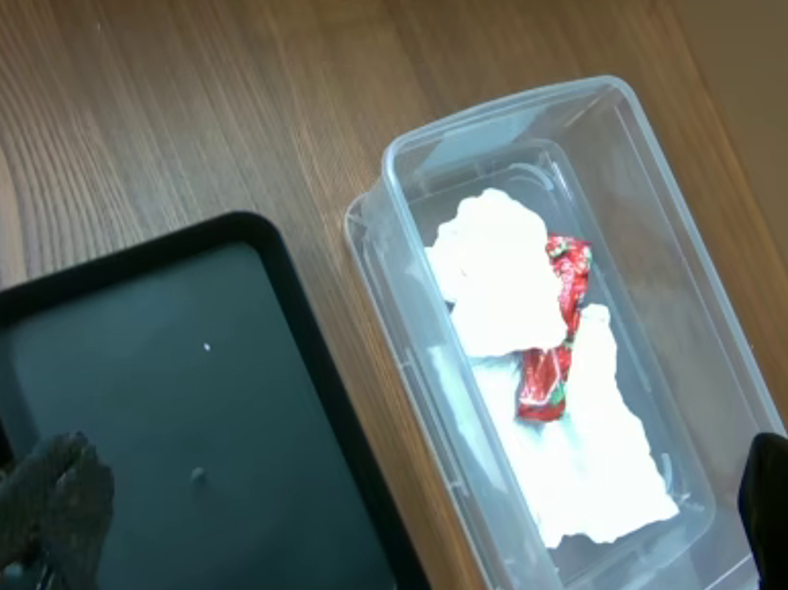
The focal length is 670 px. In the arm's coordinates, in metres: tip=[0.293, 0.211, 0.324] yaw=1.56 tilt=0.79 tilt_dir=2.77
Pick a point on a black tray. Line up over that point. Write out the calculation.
Black tray: pixel (154, 352)
Where the gripper would land: (236, 426)
Offset right in the picture: about -0.051 m
Offset up in the picture: about 0.042 m
Picture right, in the arm's axes = (cos(yaw), sin(yaw)) = (cos(1.56), sin(1.56)) = (0.011, 1.000)
Picture up, in the arm's axes = (-sin(yaw), cos(yaw)) = (-1.000, 0.011)
Move = offset right * picture right + offset up * picture up = -0.051 * (0.011, 1.000) + 0.042 * (-1.000, 0.011) = (-0.043, -0.051) m
New position = tip + move = (0.293, 0.211) + (-0.043, -0.051) = (0.250, 0.160) m
Distance to move = sqrt((-0.043)^2 + (-0.051)^2) = 0.067 m
Lined up to begin with (within 0.02 m)? 0.067 >= 0.02, so no
